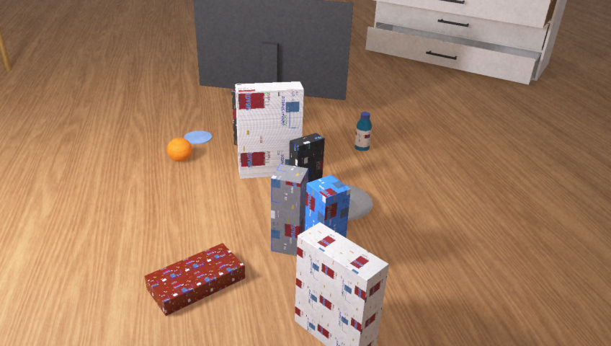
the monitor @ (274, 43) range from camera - 174 cm.
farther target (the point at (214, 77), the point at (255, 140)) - The point at (214, 77).
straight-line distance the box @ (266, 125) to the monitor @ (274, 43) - 44 cm.
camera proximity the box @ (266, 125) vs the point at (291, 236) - The point at (291, 236).
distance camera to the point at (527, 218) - 139 cm.
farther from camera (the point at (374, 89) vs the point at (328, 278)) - The point at (374, 89).
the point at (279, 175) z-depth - 113 cm.
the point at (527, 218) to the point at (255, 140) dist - 79 cm.
